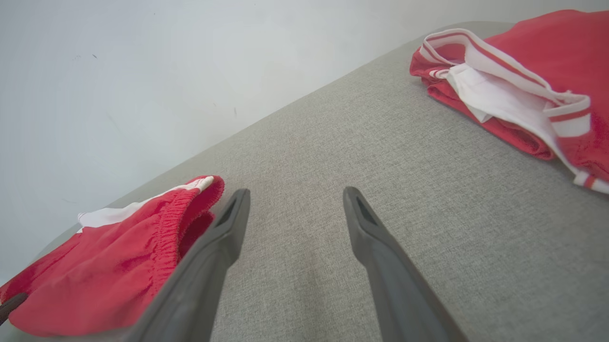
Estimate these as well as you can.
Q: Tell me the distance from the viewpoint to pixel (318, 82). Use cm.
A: about 57.2 cm
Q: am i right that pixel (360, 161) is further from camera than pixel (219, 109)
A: no
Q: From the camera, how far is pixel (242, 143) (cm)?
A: about 35.7 cm
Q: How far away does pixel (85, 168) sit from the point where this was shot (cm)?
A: about 63.0 cm
